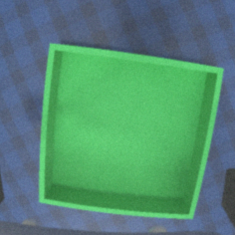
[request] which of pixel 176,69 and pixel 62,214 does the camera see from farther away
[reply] pixel 62,214
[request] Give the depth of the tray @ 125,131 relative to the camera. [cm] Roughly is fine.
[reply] 22 centimeters
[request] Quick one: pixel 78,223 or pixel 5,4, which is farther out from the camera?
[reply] pixel 78,223
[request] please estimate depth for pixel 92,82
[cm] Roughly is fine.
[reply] 21 centimeters
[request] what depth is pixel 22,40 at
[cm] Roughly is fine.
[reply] 21 centimeters
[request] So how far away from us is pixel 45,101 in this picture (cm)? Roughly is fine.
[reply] 19 centimeters
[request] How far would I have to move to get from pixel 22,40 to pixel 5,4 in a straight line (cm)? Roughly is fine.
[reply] 4 centimeters
